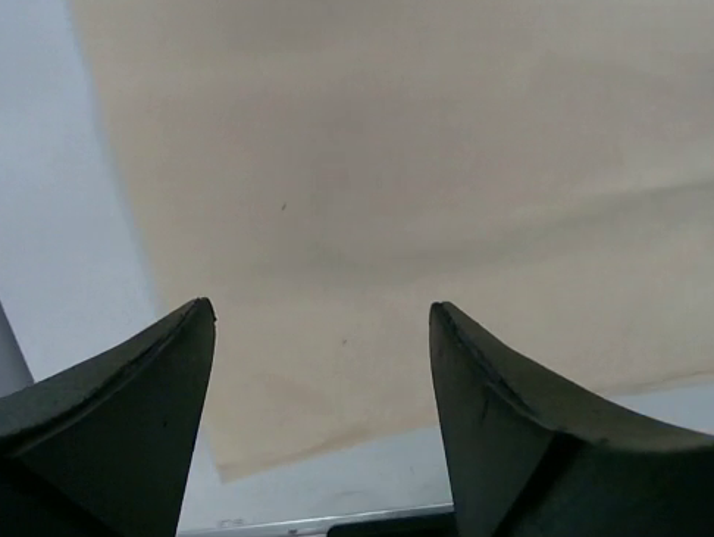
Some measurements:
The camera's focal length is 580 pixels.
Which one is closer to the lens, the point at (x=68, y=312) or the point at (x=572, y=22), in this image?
Pretty sure it's the point at (x=572, y=22).
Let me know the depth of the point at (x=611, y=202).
310 millimetres or so.
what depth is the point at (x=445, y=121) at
Roughly 287 millimetres.
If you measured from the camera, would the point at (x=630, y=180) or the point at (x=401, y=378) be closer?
That would be the point at (x=630, y=180).
